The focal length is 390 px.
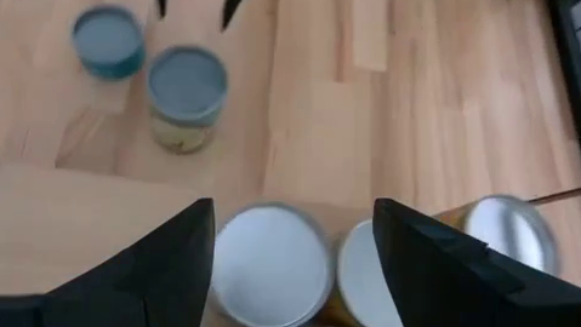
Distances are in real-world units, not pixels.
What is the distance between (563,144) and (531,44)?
146 millimetres

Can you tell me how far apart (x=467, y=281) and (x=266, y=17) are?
417 mm

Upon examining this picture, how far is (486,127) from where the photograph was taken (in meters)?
0.475

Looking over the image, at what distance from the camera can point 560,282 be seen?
65 millimetres

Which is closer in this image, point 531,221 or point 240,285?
point 240,285

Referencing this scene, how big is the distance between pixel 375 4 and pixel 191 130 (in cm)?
31.0

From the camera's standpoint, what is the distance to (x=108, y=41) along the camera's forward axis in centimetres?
34.8

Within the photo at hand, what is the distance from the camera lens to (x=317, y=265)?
220 millimetres

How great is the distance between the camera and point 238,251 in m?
0.210

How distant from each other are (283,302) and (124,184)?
6.37 inches

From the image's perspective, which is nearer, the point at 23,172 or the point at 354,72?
the point at 23,172

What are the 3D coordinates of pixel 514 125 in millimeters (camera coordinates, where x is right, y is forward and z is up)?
(268, 488, 46)

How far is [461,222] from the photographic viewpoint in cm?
25.8

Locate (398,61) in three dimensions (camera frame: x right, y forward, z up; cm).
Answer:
(12.7, 47.1, 12.2)

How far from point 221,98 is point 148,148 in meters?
0.101

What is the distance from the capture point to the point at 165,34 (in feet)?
1.301

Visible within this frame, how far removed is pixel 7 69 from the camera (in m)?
0.339

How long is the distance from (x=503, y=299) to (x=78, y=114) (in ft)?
1.211

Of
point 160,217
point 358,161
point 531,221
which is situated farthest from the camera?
point 358,161

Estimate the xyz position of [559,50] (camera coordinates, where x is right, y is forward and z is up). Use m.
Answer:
(0.365, 0.550, 0.155)

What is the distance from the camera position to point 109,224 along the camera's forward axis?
28.3 centimetres

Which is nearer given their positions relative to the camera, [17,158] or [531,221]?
[531,221]

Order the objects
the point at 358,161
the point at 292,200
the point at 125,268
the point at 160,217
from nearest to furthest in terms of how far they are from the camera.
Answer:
the point at 125,268 < the point at 160,217 < the point at 292,200 < the point at 358,161
